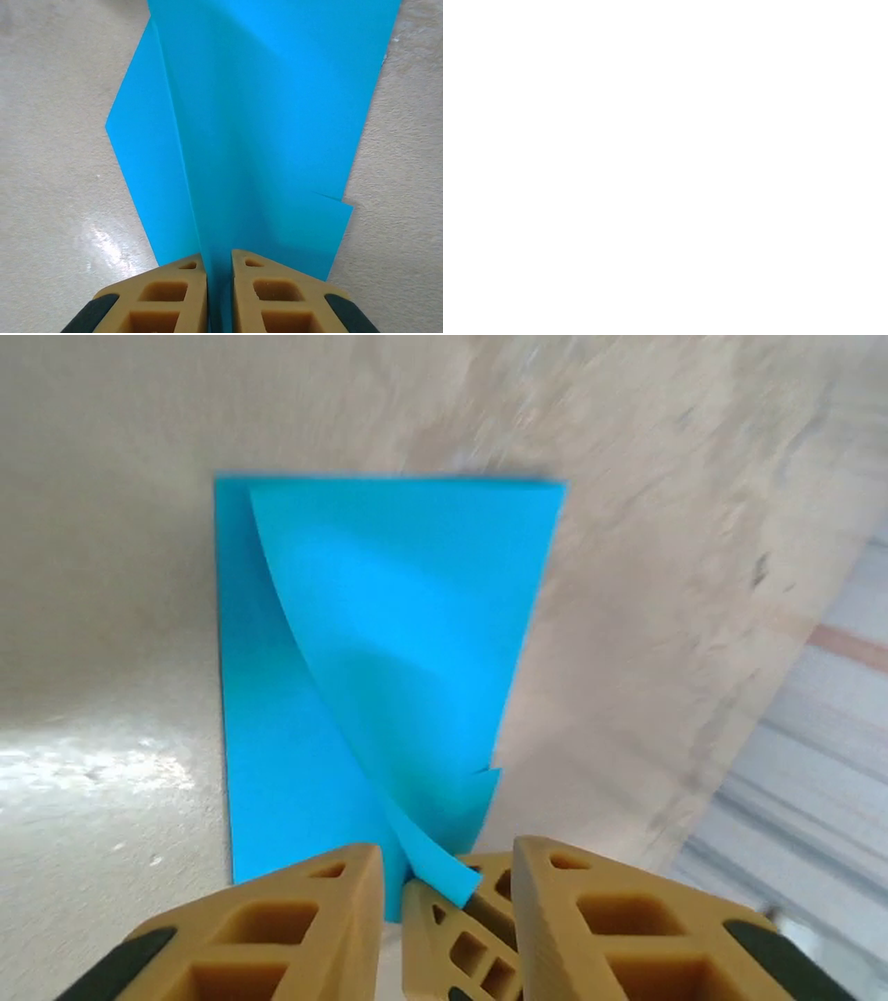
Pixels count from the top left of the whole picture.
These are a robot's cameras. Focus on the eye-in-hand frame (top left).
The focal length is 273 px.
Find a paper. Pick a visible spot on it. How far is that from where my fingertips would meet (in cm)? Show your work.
Where the fingertips would meet: pixel (222, 263), depth ≈ 9.4 cm
Paper: pixel (277, 125), depth ≈ 9.9 cm
Forward = object depth - fingertip depth = 9.9 - 9.4 = 0.5 cm
Right of the fingertips ≈ 2.0 cm
Down from the fingertips ≈ -4.8 cm
Distance = sqrt(forward^2 + right^2 + down^2) = sqrt(0.5^2 + 2.0^2 + (-4.8)^2) = 5.2 cm
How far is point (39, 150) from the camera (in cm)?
12.4
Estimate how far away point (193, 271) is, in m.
0.075
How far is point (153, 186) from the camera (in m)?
0.107
